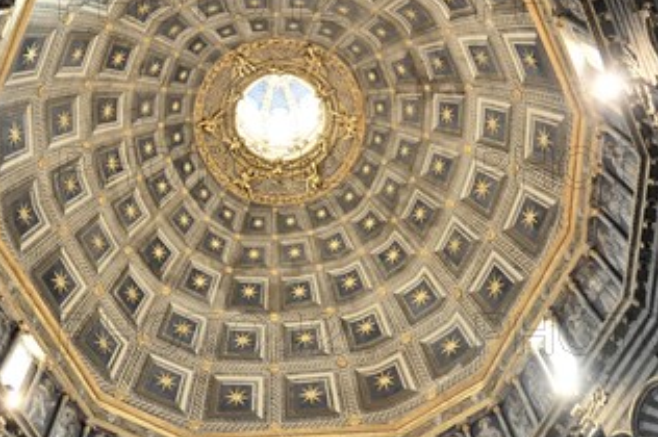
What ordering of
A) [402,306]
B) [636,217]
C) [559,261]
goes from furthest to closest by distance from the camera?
[402,306]
[559,261]
[636,217]

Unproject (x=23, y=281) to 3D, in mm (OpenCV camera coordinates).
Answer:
(-9113, 1899, 24206)

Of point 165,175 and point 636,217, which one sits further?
point 165,175

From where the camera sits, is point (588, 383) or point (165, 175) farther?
point (165, 175)

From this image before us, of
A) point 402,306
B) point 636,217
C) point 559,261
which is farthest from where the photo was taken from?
point 402,306

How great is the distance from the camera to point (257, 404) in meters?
27.4

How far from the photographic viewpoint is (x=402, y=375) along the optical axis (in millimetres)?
27816

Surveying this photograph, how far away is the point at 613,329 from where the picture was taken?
21307mm

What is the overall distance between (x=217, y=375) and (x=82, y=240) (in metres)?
6.44

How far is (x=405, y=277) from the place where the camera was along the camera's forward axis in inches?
1176

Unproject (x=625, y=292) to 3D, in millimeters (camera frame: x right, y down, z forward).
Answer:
(7233, 1817, 21048)

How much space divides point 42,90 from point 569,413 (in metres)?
17.9

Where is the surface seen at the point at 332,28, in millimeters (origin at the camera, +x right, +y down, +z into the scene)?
(82, -6919, 30385)

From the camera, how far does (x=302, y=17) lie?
98.6 feet

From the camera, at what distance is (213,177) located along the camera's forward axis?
103 ft

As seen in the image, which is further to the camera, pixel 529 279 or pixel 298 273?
pixel 298 273

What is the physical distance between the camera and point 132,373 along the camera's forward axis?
26.5 metres

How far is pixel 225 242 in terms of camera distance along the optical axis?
102 ft

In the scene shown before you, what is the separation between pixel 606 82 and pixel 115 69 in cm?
1620

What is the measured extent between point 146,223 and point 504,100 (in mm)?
13025

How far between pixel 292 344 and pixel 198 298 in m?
3.74

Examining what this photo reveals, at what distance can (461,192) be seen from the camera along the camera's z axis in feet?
96.3

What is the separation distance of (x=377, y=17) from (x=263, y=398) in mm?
13710
